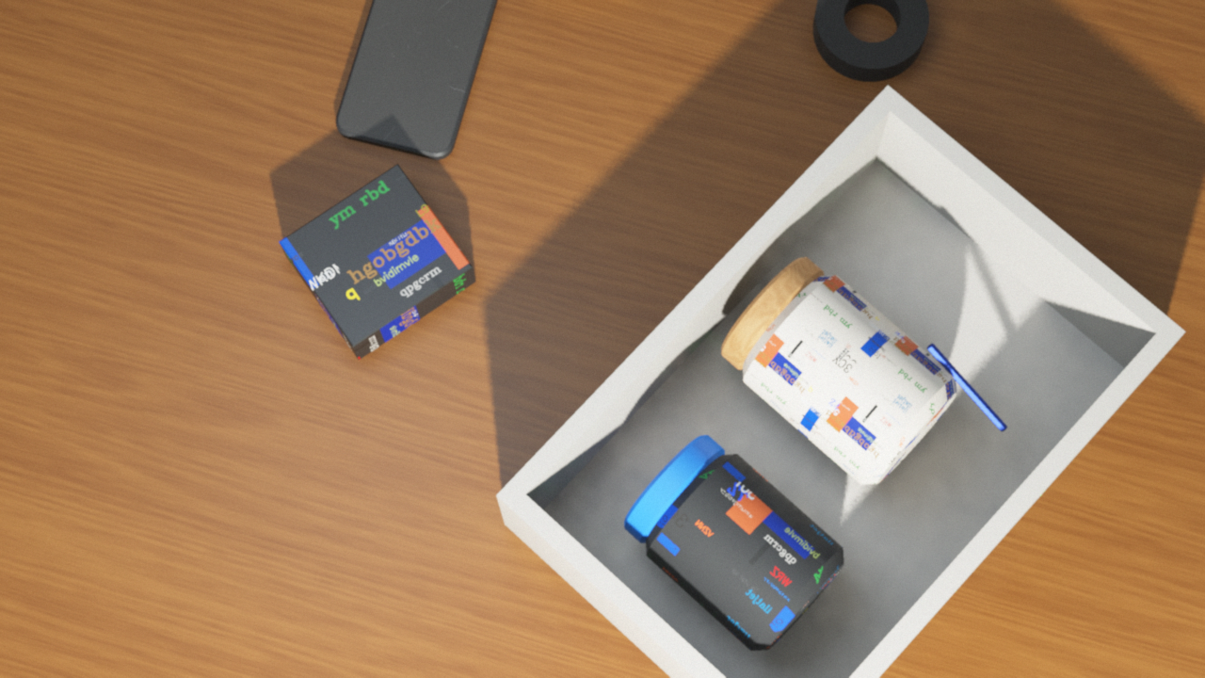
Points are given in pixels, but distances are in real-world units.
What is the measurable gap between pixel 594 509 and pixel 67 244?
330 millimetres

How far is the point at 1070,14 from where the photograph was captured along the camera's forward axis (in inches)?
49.18

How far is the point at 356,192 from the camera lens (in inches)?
47.08

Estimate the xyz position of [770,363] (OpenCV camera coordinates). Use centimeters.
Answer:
(8.6, 1.2, 112.7)

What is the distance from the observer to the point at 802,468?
3.858 ft

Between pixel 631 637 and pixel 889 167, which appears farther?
pixel 889 167

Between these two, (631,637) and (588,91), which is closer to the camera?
(631,637)

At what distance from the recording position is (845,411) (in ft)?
3.657

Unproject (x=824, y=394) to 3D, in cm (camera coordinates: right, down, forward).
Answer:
(11.3, 2.8, 111.8)

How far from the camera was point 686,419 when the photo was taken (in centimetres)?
118.4

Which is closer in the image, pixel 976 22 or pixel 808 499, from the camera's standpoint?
pixel 808 499

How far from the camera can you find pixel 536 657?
1153 millimetres

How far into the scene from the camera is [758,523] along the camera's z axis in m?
1.098

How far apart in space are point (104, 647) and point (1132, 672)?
1.771ft

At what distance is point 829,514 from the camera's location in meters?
1.169

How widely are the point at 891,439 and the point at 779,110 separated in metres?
0.225

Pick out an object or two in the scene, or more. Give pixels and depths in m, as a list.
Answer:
- box (378, 261): 1.185 m

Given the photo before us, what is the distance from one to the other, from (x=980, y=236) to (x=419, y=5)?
1.121 ft
